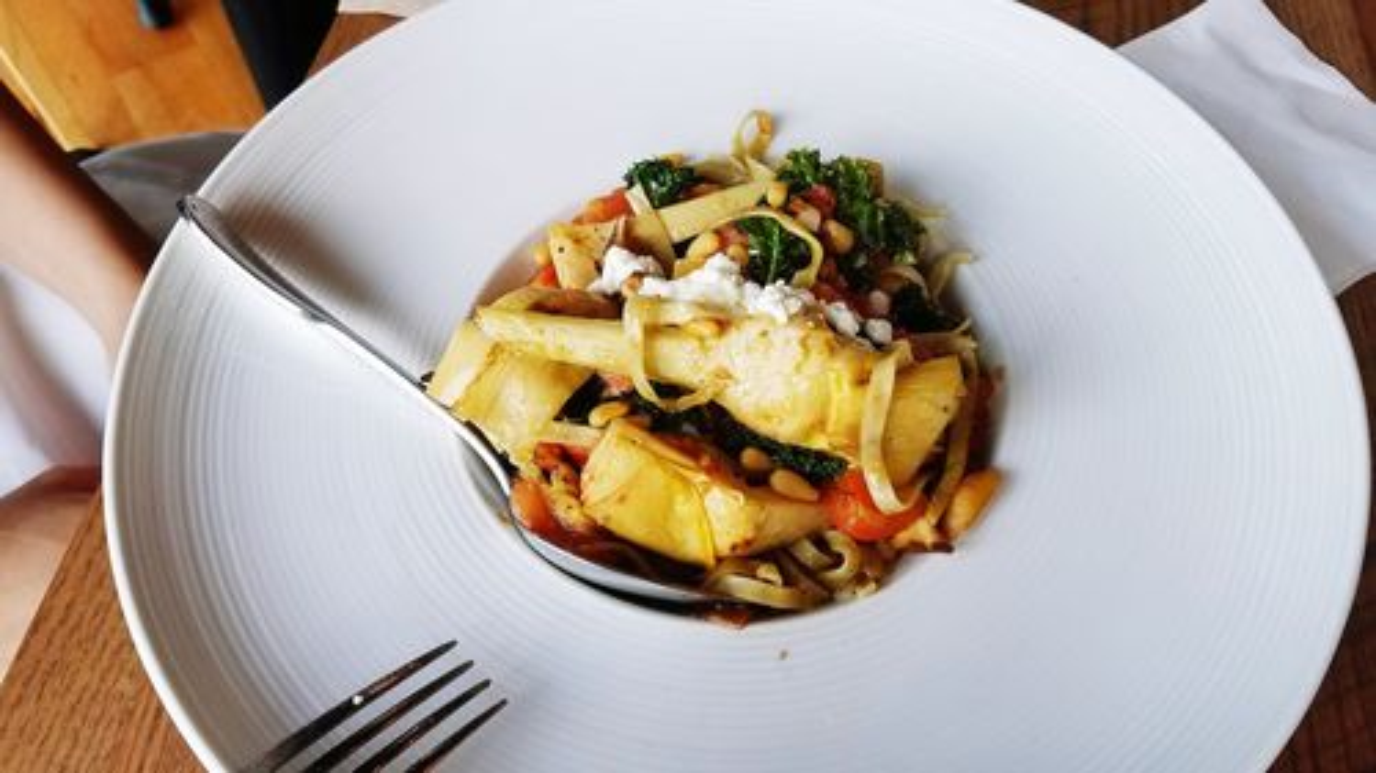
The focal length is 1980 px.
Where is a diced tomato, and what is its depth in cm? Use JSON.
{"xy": [865, 510], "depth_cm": 44.4}
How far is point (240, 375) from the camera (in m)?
0.458
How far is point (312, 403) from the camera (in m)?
0.454
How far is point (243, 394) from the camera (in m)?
0.455
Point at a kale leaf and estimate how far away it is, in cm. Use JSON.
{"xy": [738, 438], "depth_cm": 45.7}
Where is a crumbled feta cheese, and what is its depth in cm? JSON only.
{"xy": [730, 290], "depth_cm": 44.6}
